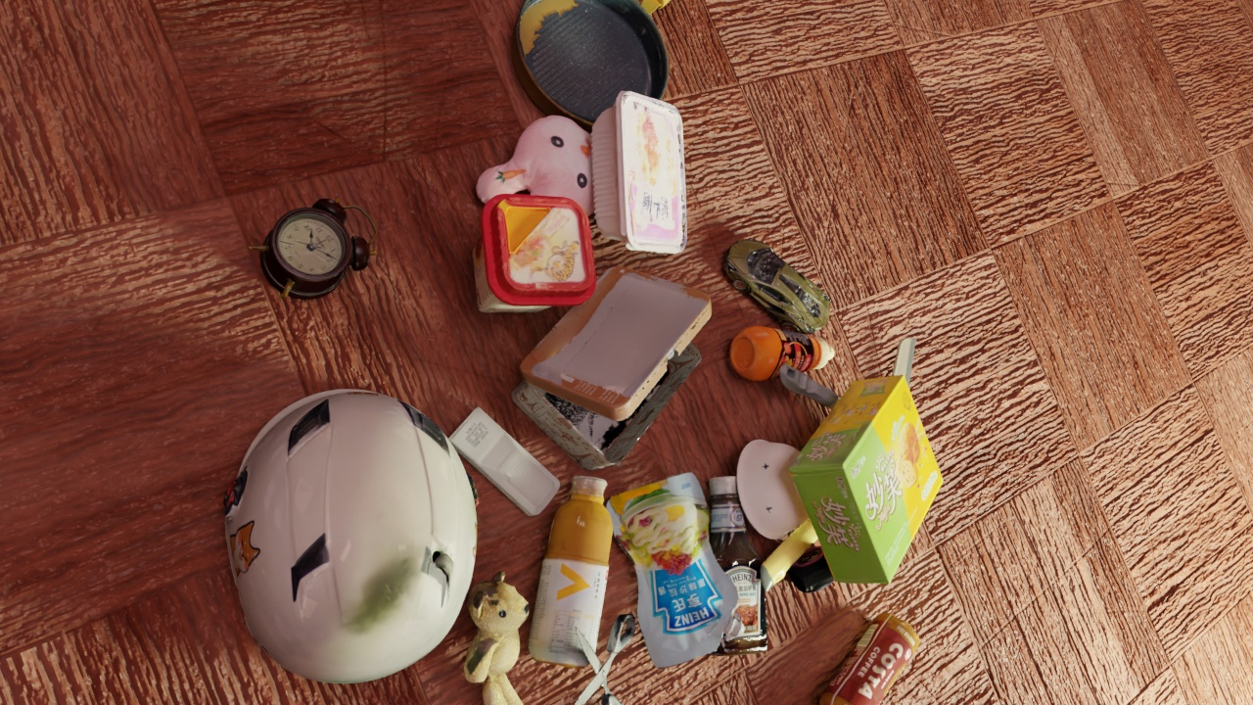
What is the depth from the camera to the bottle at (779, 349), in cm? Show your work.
Edges: (730, 365), (829, 344)
True size across the line of sight ≈ 12.5 cm
Size in pixels = √((829 - 730)² + (365 - 344)²) = 101 px
Focal length ≈ 900 px
Depth = focal length × true size / size in pixels = 900 × 12.5 / 101 = 111.4 cm
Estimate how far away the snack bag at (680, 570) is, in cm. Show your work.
Edges: (646, 485), (703, 656)
True size across the line of sight ≈ 19.4 cm
Size in pixels = √((703 - 646)² + (656 - 485)²) = 180 px
Depth = focal length × true size / size in pixels = 900 × 19.4 / 180 = 97.0 cm
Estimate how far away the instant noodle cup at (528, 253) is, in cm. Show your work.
Edges: (473, 256), (593, 256)
True size across the line of sight ≈ 12.5 cm
Size in pixels = 593 - 473 = 120 px
Depth = focal length × true size / size in pixels = 900 × 12.5 / 120 = 93.8 cm
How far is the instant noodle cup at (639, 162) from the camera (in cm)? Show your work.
Edges: (637, 92), (642, 252)
True size across the line of sight ≈ 18.3 cm
Size in pixels = √((642 - 637)² + (252 - 92)²) = 160 px
Depth = focal length × true size / size in pixels = 900 × 18.3 / 160 = 102.9 cm
